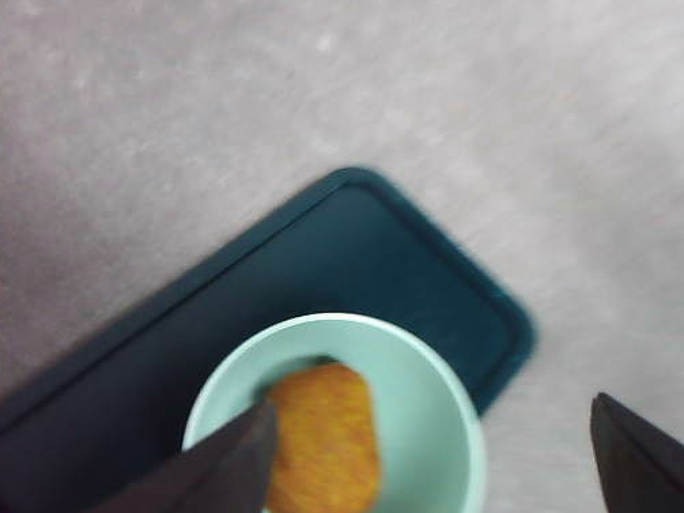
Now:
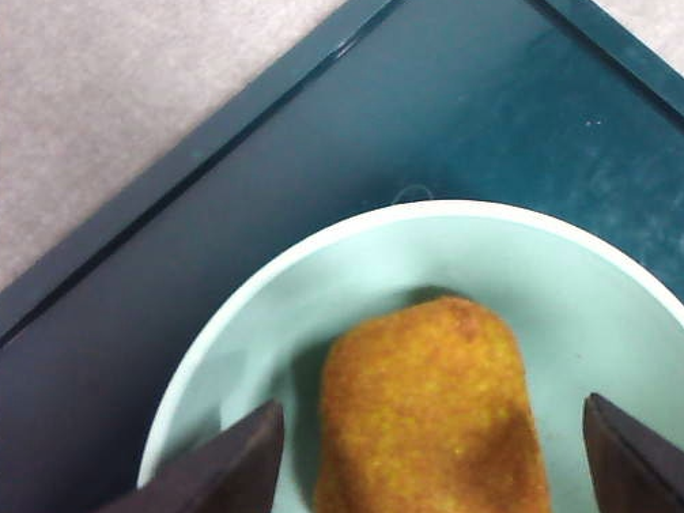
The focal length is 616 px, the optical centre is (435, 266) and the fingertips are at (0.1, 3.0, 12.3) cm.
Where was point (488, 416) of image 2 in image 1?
[353, 418]
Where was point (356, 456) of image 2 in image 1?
[284, 433]
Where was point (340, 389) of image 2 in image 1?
[280, 401]
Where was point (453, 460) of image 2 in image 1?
[334, 437]
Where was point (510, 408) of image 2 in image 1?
[364, 416]
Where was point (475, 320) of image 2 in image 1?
[348, 373]
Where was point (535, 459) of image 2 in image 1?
[374, 440]
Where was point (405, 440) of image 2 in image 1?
[311, 426]
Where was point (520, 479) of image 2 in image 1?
[366, 449]
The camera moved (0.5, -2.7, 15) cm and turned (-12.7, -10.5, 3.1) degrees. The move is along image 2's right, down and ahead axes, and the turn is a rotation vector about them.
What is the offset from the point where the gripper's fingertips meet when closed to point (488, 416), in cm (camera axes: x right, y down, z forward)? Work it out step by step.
Match in image 1: (353, 418)
Lens distortion: small
Corrected for the turn = (353, 418) rotated by (12.7, 10.5, -3.1) degrees = (472, 279)
Disparity in y = 279 − 416 = -137 px
Pixels from centre = 279 − 266 = 13 px
Depth = (focal length × move down − pixels from centre × move ahead) ÷ disparity = (616 × (-2.7) − 13 × 15) ÷ (-137) = (-1663.2 − 195) ÷ (-137) = -1858.2 ÷ (-137) = 13.6 cm
Right of the camera = (x − centre x) × depth ÷ focal length = (488 − 435) × 13.6 ÷ 616 = 1.2 cm
Down from the camera = (y − centre y) × depth ÷ focal length = (416 − 266) × 13.6 ÷ 616 = 3.3 cm
Offset = (right, down, depth) − fingertips = (1.2, 3.3, 13.6) − (0.1, 3.0, 12.3) = (1.1, 0.3, 1.3) cm
Would the fingertips close on that exact spot? maybe
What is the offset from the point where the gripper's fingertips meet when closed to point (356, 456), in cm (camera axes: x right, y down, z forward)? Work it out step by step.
Match in image 1: (284, 433)
Lens distortion: small
Corrected for the turn = (284, 433) rotated by (12.7, 10.5, -3.1) degrees = (408, 294)
Disparity in y = 294 − 456 = -162 px
Pixels from centre = 294 − 266 = 28 px
Depth = (focal length × move down − pixels from centre × move ahead) ÷ disparity = (616 × (-2.7) − 28 × 15) ÷ (-162) = (-1663.2 − 420) ÷ (-162) = -2083.2 ÷ (-162) = 12.9 cm
Right of the camera = (x − centre x) × depth ÷ focal length = (356 − 435) × 12.9 ÷ 616 = -1.7 cm
Down from the camera = (y − centre y) × depth ÷ focal length = (456 − 266) × 12.9 ÷ 616 = 4.0 cm
Offset = (right, down, depth) − fingertips = (-1.7, 4.0, 12.9) − (0.1, 3.0, 12.3) = (-1.8, 1.0, 0.6) cm
Would the fingertips close on that exact spot? maybe
